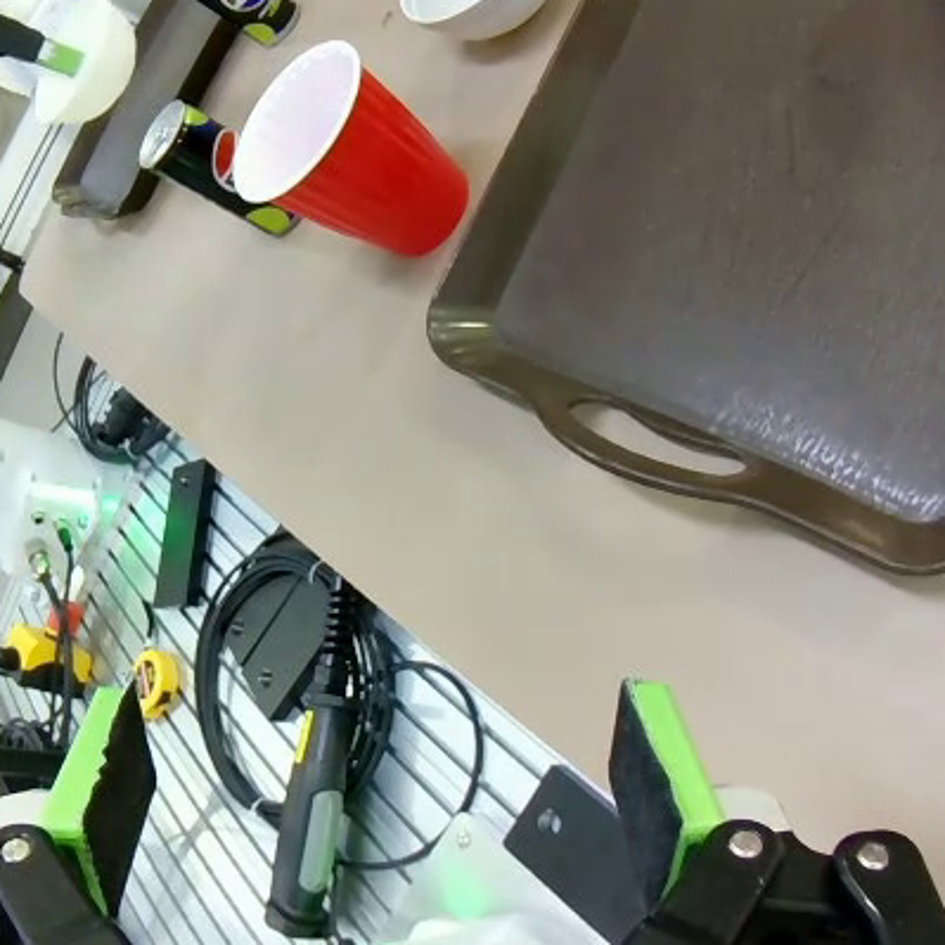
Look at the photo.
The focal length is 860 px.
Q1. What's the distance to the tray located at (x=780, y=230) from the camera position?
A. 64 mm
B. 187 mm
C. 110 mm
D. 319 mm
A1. D

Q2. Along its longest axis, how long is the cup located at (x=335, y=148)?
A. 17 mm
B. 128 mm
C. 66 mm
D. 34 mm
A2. B

